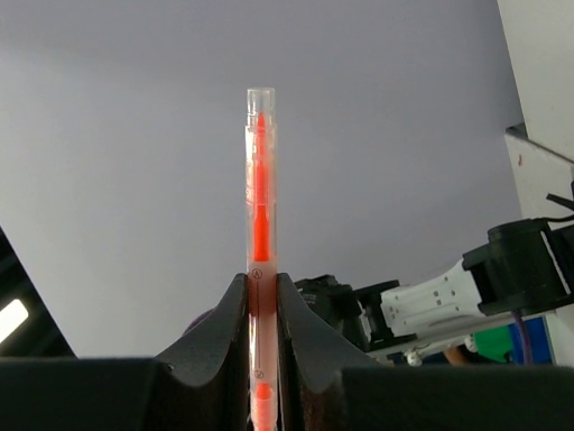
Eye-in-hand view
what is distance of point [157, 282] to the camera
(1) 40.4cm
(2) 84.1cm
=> 2
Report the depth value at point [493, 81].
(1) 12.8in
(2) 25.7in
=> 2
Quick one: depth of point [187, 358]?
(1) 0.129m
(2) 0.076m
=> 2
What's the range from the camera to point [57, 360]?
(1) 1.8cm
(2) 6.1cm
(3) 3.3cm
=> 3
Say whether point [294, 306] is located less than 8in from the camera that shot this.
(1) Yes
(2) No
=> 1
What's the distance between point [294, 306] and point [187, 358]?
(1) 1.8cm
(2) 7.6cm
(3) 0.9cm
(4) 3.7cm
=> 4
